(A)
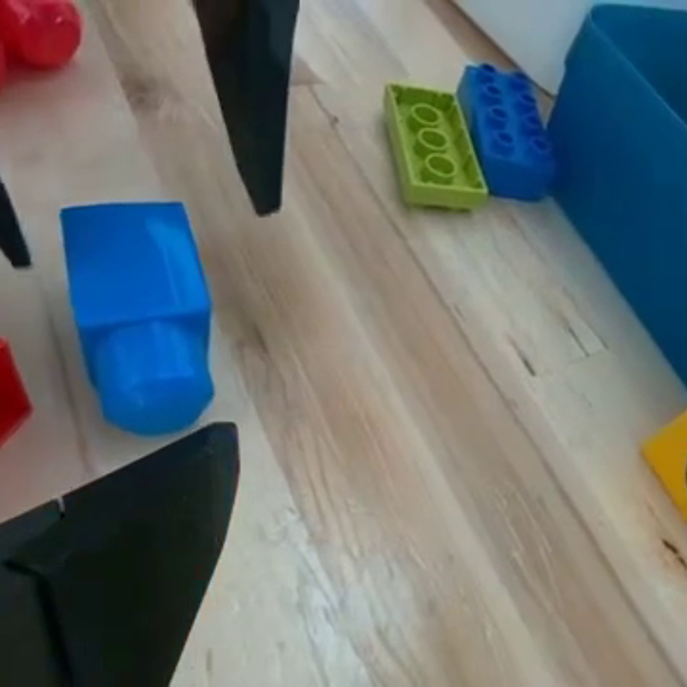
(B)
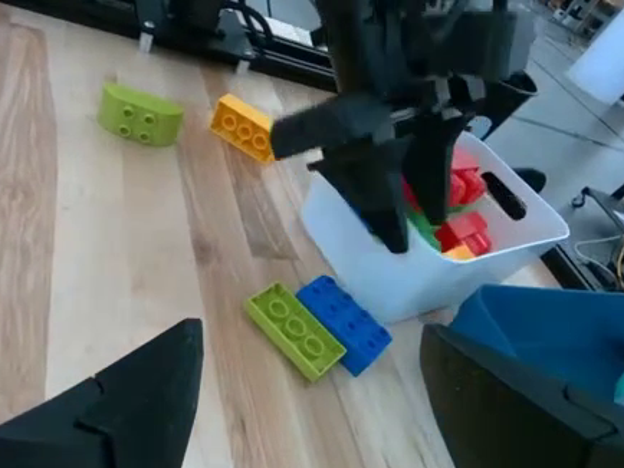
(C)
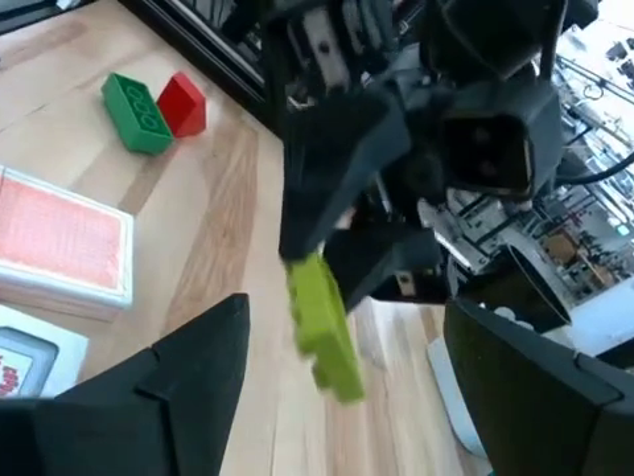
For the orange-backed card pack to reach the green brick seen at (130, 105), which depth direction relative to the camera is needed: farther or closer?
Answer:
Farther
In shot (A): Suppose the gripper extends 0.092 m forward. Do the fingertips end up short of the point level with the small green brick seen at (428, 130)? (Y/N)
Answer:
Y
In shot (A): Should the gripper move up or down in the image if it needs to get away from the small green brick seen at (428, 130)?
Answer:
Down
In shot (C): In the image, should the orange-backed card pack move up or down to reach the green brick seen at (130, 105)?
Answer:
Up
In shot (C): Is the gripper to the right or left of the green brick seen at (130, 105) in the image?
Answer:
Right
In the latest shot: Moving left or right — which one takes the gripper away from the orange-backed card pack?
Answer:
Right
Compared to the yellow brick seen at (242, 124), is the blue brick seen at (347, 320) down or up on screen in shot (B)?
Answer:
Down
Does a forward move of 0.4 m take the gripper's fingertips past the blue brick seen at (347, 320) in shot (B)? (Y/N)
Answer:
Y
